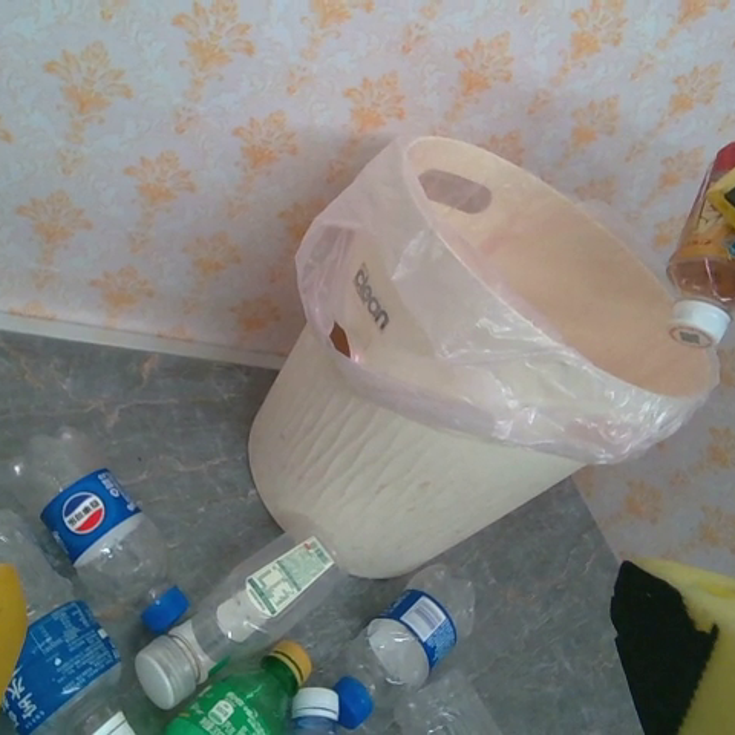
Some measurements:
Tell me whether the red-labelled bottle at (715,247) is left or right of the end effector. Return JSON.
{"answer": "right"}
How far does the hand need to go straight ahead to be even with the red-labelled bottle at (715,247) (millimetres)? No need to be exact. Return JSON.
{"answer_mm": 275}
